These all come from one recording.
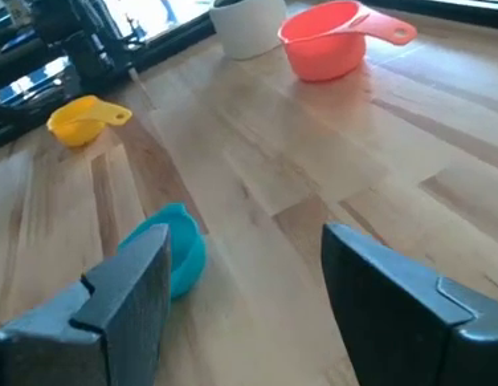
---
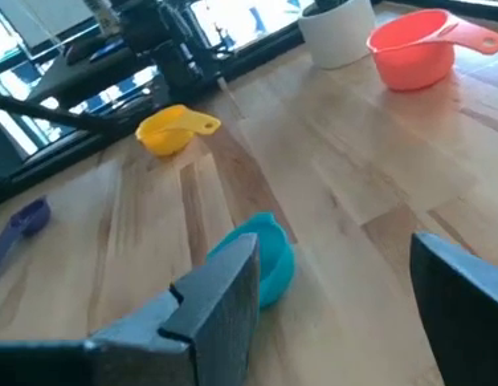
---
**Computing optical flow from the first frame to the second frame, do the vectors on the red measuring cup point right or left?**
right

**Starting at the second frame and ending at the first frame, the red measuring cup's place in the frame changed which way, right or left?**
left

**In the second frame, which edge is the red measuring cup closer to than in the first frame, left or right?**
right

